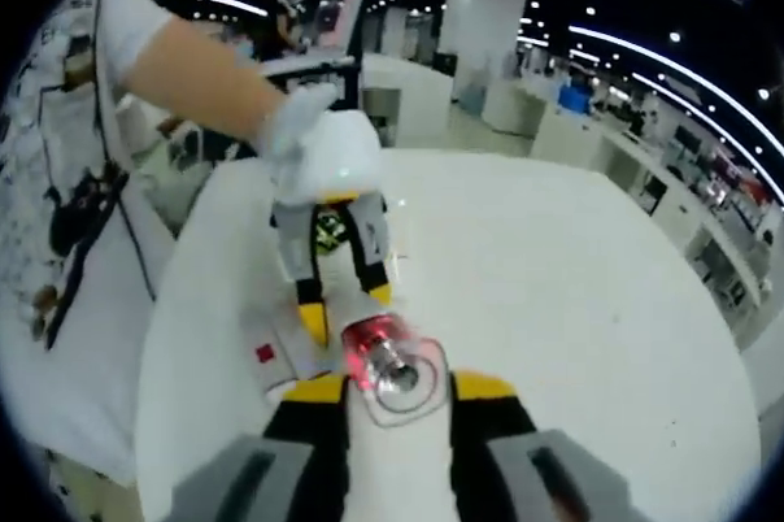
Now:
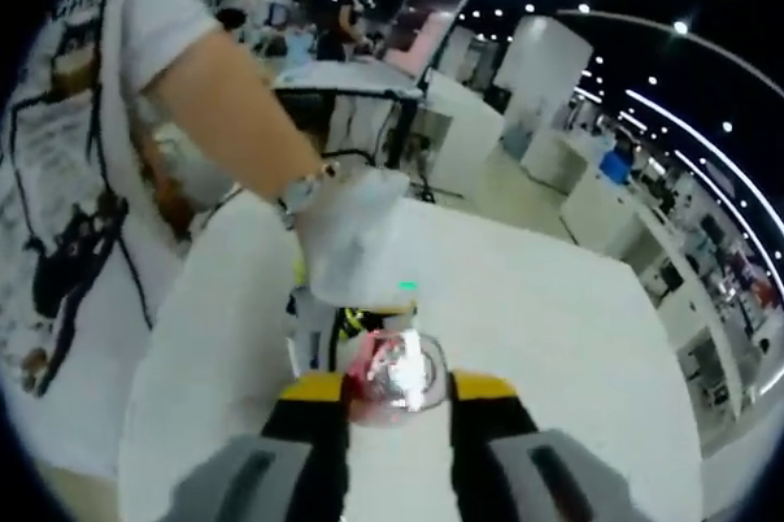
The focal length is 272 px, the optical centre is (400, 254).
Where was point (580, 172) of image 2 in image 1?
[541, 113]
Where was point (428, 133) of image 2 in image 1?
[383, 112]
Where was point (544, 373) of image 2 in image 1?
[530, 260]
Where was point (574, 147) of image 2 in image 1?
[530, 92]
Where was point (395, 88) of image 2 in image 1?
[329, 60]
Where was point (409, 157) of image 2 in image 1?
hidden
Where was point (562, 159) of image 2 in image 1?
[522, 108]
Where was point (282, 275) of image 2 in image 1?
[263, 226]
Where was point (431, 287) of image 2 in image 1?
[399, 207]
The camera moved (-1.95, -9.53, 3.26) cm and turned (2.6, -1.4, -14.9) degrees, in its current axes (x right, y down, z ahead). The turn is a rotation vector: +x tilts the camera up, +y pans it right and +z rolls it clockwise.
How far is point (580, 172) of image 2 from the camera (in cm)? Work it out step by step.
Match in image 1: (541, 113)
Lens distortion: too large to triangulate
Estimated depth ≈ 294.6 cm
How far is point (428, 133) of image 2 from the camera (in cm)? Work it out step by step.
Match in image 1: (383, 112)
Lens distortion: too large to triangulate
Estimated depth ≈ 204.3 cm
